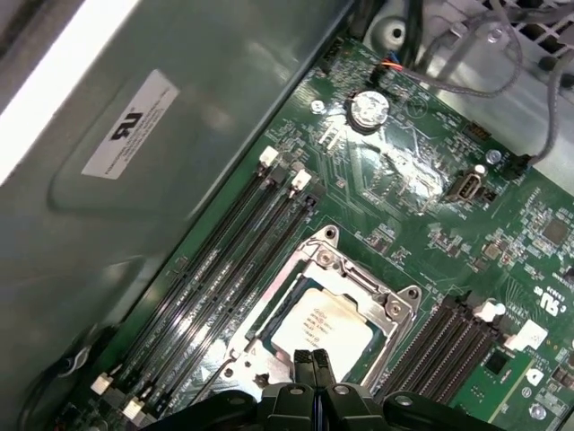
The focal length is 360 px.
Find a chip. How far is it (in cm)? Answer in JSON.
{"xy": [554, 233], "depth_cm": 19.4}
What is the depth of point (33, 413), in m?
0.17
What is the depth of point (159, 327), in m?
0.19
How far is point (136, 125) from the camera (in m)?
0.09
